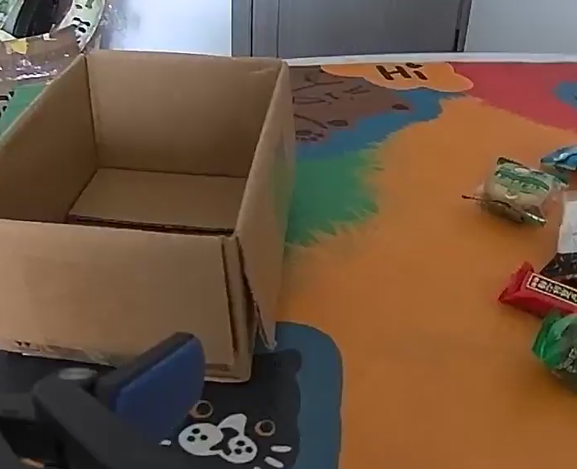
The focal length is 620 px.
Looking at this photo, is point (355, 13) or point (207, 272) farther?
point (355, 13)

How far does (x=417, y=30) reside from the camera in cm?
210.8

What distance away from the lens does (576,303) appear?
33.1 centimetres

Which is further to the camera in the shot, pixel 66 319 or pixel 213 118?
pixel 213 118

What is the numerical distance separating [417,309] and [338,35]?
6.149ft

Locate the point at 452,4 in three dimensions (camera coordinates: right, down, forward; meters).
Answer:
(0.578, -0.839, 2.063)

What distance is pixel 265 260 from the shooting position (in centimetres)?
30.5

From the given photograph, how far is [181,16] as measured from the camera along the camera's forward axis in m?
1.936

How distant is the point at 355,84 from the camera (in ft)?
2.024

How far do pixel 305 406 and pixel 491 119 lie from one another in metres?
0.377

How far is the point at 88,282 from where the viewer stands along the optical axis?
0.893ft

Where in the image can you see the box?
(114, 218)

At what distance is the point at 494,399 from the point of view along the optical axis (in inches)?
11.84

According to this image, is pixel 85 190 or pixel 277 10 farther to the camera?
pixel 277 10

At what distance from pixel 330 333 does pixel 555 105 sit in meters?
0.407

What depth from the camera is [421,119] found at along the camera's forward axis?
55.9 centimetres

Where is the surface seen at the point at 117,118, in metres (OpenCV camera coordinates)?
(-0.130, -0.084, 0.442)

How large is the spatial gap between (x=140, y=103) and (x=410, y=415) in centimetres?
28.6
